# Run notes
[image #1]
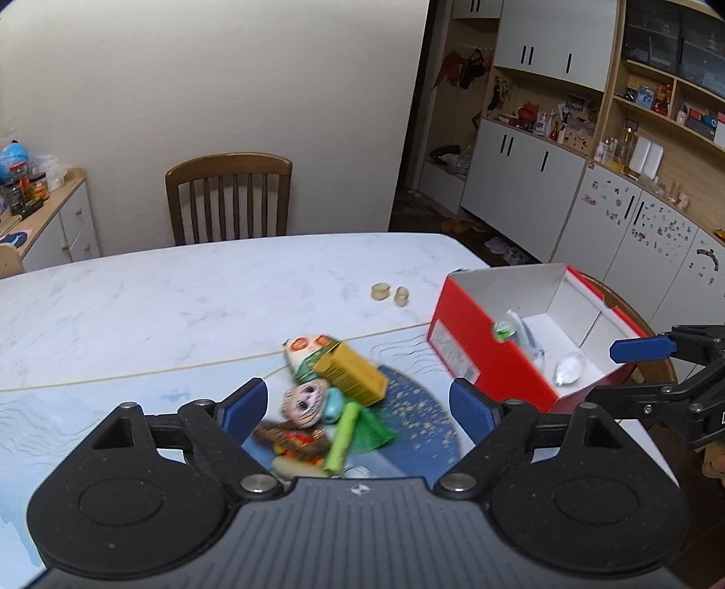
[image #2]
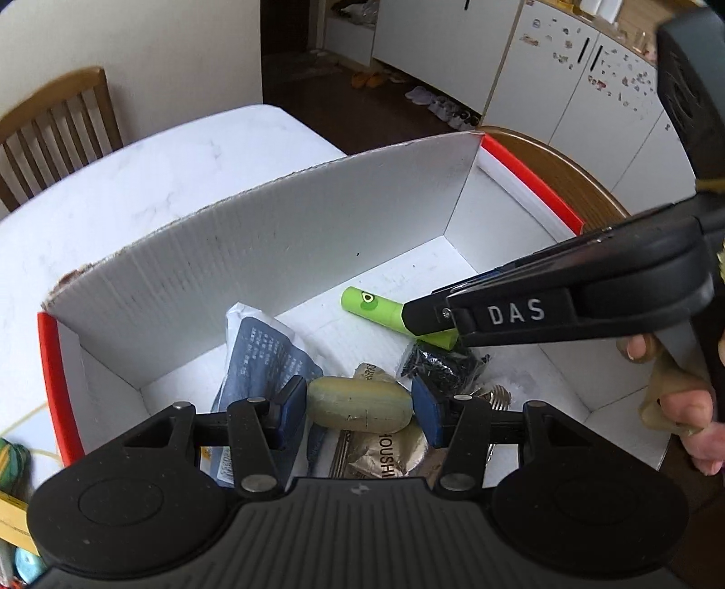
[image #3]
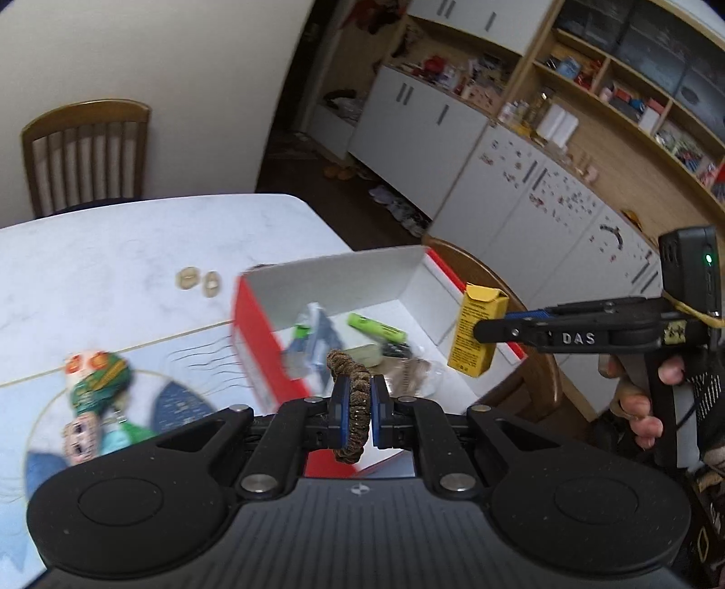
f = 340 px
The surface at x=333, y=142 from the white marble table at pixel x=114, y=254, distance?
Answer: 2.676m
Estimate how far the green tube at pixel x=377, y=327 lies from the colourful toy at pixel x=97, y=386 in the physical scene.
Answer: 0.340m
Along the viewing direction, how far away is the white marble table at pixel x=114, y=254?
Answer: 0.392m
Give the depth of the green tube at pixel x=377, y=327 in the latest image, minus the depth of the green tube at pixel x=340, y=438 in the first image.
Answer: 0.127m
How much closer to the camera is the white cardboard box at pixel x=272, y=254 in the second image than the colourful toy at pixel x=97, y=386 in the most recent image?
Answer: 0.058m
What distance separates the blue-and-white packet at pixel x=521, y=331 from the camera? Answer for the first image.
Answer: 0.424m
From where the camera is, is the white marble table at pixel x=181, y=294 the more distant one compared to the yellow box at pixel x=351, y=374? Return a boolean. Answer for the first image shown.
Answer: true
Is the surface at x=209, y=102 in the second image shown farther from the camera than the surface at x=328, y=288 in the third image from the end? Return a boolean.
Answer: true
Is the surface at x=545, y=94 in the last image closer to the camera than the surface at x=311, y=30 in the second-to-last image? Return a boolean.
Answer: true
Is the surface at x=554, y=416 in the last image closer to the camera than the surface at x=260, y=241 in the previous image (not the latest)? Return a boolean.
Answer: false
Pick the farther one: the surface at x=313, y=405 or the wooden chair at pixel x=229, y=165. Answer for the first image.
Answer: the wooden chair at pixel x=229, y=165
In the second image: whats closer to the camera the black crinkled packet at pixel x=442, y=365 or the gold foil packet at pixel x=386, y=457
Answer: the gold foil packet
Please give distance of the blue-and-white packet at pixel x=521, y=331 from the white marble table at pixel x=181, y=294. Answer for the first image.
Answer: 0.503m
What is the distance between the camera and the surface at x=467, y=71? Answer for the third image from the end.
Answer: 2.516m
